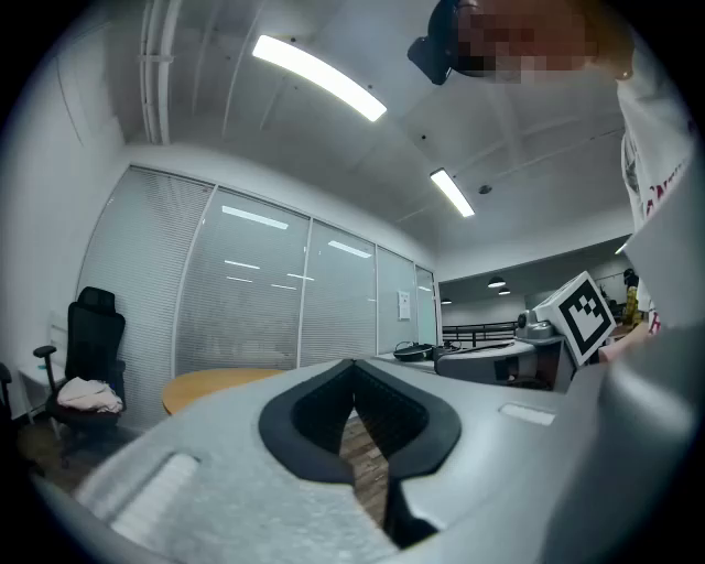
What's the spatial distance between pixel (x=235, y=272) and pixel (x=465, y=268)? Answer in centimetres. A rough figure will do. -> 427 centimetres
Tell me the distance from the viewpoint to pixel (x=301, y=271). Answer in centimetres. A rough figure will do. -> 172 centimetres
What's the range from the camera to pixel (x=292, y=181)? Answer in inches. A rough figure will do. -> 73 inches
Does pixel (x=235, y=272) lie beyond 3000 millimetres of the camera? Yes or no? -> no
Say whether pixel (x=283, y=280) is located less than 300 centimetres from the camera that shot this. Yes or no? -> yes
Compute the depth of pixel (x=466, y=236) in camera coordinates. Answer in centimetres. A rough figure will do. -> 356 centimetres
